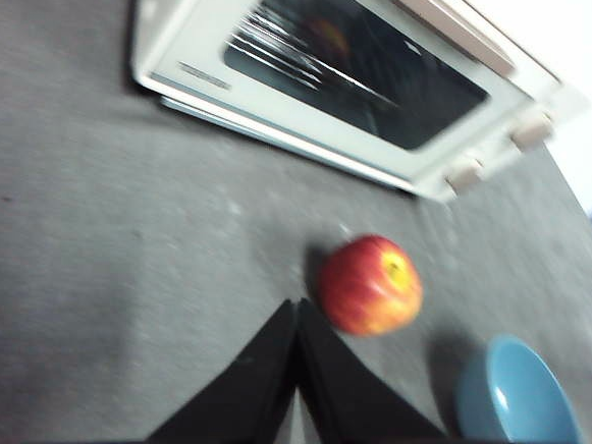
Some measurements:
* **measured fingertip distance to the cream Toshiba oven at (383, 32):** 260 mm
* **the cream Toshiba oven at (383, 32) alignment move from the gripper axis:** Right by 60 mm; up by 68 mm
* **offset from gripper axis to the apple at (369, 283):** Right by 50 mm; down by 100 mm
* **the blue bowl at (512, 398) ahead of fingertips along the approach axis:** 236 mm
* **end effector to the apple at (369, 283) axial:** 182 mm
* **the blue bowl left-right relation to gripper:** Right
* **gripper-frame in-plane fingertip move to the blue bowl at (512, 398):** Right by 199 mm; down by 254 mm
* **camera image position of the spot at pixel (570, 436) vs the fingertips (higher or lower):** Lower
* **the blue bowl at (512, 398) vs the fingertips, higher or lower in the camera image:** Lower
